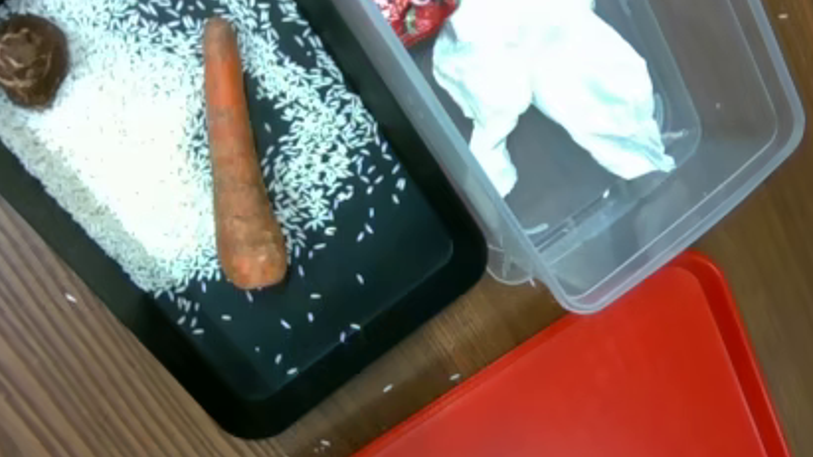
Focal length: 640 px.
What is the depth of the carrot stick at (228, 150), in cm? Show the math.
True size ≈ 13.1 cm
Edge pixels: (204, 46), (260, 287)
Size in the image = √((260 - 204)² + (287 - 46)²) = 247 px
Depth = focal length · true size / size in the image = 640 · 13.1 / 247 = 33.9 cm
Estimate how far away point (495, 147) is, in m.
0.398
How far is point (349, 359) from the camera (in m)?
0.406
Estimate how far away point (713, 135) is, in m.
0.435
